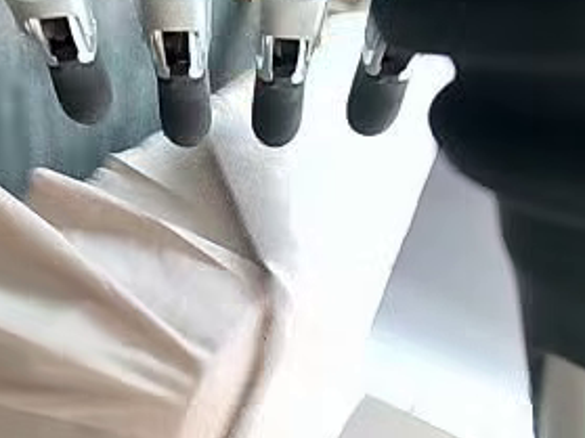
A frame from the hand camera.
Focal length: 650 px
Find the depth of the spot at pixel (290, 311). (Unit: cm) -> About 72.6 cm.
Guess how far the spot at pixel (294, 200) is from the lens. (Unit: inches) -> It's about 33.4 in away.
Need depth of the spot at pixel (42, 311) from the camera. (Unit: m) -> Roughly 0.621 m from the viewpoint.
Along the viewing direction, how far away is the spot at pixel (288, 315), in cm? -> The depth is 72.2 cm.
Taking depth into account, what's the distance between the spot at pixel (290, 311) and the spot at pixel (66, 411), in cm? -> About 25.6 cm, straight-line.
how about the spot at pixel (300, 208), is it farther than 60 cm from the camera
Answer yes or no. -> yes
